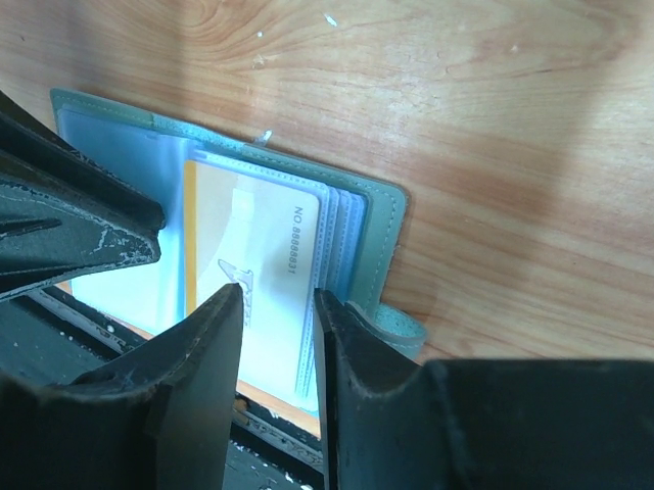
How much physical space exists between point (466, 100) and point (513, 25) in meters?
0.02

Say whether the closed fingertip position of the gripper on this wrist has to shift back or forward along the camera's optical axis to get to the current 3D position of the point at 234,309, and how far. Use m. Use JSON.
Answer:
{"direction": "back", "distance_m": 0.020}

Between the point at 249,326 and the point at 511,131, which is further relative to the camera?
the point at 249,326

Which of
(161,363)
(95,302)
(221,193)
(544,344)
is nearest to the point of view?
(161,363)

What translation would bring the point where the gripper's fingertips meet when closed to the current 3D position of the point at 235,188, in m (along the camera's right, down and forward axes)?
(-0.014, -0.037, 0.001)

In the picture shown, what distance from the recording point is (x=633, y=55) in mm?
101

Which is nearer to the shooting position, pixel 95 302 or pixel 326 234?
pixel 326 234

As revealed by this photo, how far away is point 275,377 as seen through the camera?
173mm

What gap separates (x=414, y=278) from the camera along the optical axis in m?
0.14

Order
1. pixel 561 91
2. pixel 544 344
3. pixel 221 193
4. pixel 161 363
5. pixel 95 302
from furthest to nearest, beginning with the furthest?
1. pixel 95 302
2. pixel 221 193
3. pixel 544 344
4. pixel 561 91
5. pixel 161 363

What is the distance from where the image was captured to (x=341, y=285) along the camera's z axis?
14.9cm

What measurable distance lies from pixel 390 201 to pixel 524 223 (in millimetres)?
37

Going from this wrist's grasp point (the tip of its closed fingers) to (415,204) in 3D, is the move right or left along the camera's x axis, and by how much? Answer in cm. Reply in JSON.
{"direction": "right", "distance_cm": 4.4}

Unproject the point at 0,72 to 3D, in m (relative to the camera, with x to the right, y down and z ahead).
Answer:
(-0.161, -0.085, 0.202)

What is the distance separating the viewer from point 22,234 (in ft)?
0.45

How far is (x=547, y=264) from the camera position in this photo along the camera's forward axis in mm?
124

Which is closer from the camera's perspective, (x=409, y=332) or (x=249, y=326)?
(x=409, y=332)

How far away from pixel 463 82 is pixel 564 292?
0.06 meters

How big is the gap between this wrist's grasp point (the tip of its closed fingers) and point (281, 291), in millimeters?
9

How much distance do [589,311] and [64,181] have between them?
0.562 feet

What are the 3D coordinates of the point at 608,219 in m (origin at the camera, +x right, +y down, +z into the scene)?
(0.070, -0.006, 0.114)

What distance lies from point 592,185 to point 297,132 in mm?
84

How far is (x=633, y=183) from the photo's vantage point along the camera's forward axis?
0.358 feet

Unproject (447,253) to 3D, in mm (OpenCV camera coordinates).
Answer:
(36, 3, 135)

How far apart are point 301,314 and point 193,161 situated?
67 mm

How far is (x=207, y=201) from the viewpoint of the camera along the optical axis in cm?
15.7

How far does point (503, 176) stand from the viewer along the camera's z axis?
121 millimetres
